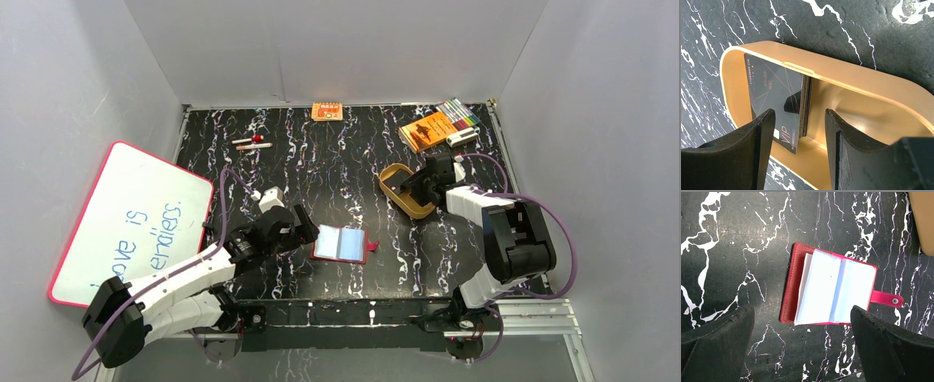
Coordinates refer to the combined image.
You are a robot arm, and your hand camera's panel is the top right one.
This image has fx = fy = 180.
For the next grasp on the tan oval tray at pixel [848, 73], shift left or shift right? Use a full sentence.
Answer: To line up with the tan oval tray at pixel [848, 73], the gripper must shift right.
